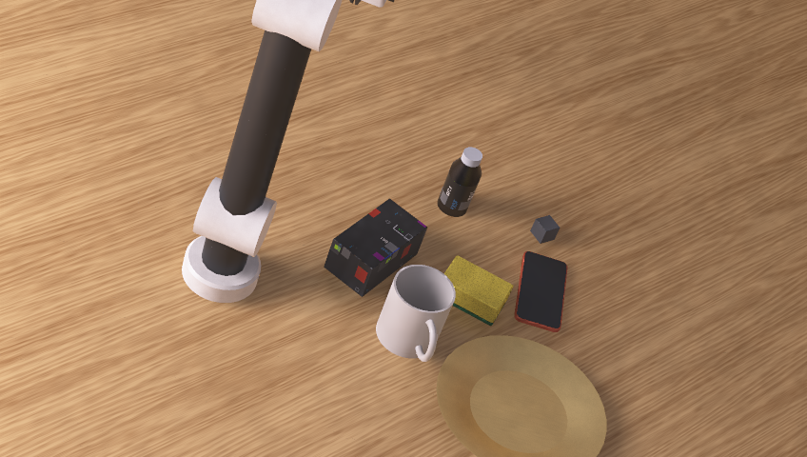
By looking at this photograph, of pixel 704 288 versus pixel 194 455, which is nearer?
pixel 194 455

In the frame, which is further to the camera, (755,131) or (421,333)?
(755,131)

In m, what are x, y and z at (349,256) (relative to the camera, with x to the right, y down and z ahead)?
(-0.076, 0.040, 2.197)

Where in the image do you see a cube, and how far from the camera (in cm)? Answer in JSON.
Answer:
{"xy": [544, 228], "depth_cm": 238.4}

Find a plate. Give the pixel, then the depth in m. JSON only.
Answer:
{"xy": [520, 401], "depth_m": 2.158}

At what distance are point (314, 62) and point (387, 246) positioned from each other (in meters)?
0.47

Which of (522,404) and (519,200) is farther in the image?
(519,200)

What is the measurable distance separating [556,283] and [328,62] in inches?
21.97

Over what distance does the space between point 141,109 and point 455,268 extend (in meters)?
0.55

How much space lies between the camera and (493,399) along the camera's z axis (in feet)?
7.04

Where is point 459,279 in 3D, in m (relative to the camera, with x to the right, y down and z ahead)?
(0.081, 0.074, 2.244)

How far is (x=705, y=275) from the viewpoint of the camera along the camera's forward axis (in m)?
2.45

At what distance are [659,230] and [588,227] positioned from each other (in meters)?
0.12

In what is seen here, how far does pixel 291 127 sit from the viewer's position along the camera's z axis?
2.44 m

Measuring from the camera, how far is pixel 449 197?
236.8 centimetres

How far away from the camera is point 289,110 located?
1.97 m

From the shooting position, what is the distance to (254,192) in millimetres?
2035

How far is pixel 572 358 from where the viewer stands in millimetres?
2248

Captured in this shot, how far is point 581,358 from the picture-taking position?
225.3 centimetres
